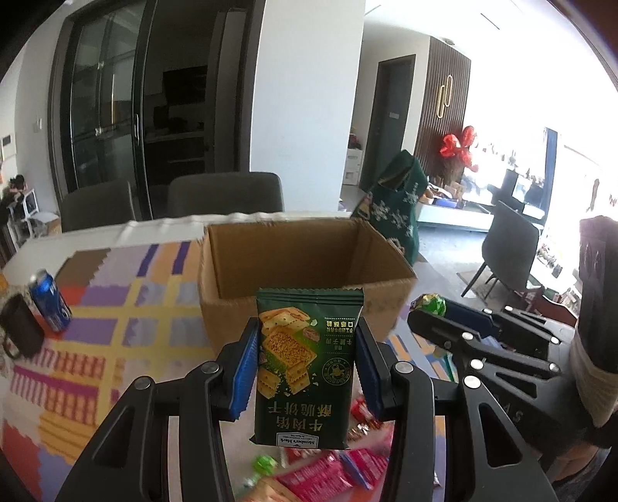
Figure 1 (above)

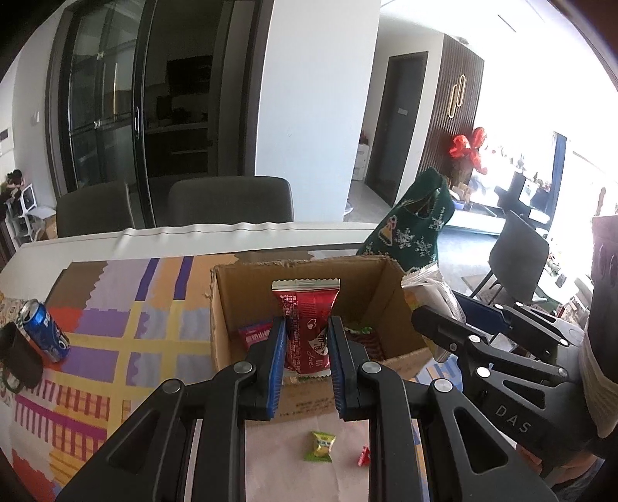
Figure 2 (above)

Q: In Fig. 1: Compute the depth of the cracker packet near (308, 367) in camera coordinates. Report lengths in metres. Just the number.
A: 0.101
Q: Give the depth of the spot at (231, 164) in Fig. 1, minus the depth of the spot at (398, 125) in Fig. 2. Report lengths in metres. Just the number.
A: -1.342
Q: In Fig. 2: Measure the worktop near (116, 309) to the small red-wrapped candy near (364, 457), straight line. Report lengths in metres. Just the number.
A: 0.478
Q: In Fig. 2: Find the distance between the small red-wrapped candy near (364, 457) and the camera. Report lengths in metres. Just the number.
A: 0.212
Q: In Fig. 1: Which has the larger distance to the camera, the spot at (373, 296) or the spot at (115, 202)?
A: spot at (115, 202)
